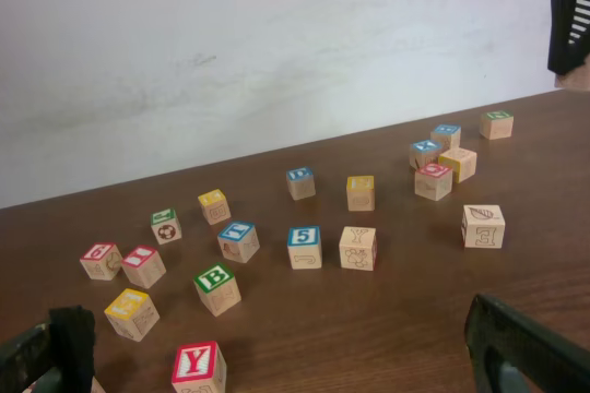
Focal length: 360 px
**Question:** how much do we shift the wrist sideways to center the fingers on the green block located at column 216, row 276
Options: 48 millimeters to the right | 48 millimeters to the left
**Answer:** 48 millimeters to the left

**Question:** how much do we shift the wrist sideways to center the fingers on the blue-lettered cube located at column 304, row 236
Options: 35 millimeters to the right | 35 millimeters to the left
**Answer:** 35 millimeters to the right

**Question:** how much do we shift the wrist sideways to center the fingers on the leaf-picture cube located at column 99, row 261
Options: 184 millimeters to the left | 184 millimeters to the right
**Answer:** 184 millimeters to the left

